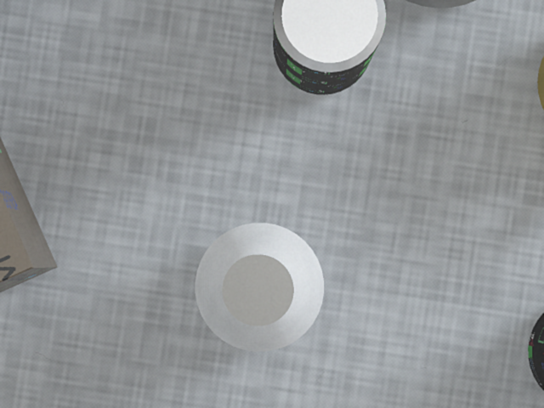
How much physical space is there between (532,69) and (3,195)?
0.973 ft

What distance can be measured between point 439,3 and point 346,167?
0.101m

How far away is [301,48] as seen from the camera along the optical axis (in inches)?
35.85

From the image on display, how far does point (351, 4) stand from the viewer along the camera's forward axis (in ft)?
2.990

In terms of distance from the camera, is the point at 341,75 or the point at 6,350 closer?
the point at 341,75

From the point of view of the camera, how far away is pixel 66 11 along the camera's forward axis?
41.17 inches

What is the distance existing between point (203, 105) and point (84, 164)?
0.071 m

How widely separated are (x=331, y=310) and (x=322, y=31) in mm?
190

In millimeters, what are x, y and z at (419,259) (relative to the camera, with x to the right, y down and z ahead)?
(79, 30, 1042)

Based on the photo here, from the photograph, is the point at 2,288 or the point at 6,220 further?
the point at 2,288

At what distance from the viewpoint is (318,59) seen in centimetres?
91.1

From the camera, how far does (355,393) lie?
1.040 m

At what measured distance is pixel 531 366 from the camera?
1.027 m

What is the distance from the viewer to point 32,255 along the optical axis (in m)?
0.954

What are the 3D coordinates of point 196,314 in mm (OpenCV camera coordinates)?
(-40, 59, 1041)

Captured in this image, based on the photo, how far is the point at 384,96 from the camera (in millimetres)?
1044
